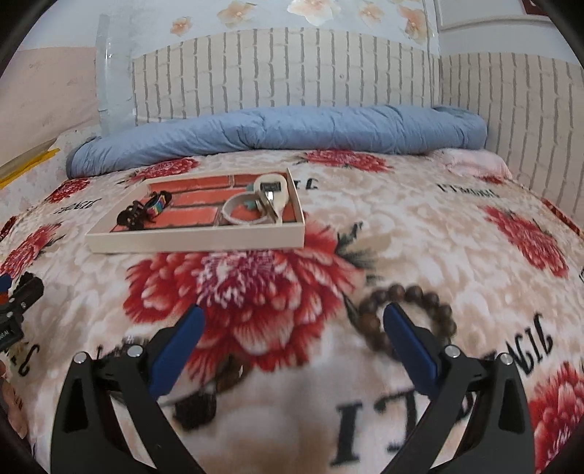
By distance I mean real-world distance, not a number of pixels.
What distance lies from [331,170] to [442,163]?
0.525 metres

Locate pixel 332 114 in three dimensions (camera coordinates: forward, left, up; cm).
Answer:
(76.1, -15.4, 48.0)

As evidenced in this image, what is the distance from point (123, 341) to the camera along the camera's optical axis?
5.90 inches

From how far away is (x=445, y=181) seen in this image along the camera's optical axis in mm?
526

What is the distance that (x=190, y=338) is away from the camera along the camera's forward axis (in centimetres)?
9.1

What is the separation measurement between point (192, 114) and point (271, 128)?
63.4cm

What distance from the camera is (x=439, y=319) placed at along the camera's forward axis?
171 millimetres

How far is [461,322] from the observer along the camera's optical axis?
165 millimetres

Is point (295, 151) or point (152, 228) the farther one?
point (295, 151)

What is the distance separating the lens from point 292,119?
737mm

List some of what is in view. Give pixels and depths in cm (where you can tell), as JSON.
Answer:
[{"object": "rainbow band", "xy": [159, 204]}, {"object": "cream pouch", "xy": [272, 189], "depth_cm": 34.7}]

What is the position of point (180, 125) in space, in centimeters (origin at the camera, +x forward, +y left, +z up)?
(72.2, 43.9, 44.8)

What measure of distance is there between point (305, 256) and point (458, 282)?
192mm

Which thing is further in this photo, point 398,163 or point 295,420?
point 398,163

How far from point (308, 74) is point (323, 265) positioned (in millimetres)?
1131

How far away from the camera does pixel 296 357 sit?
0.159 m

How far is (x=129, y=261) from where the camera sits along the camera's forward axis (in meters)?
0.243

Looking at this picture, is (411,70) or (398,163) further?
(411,70)
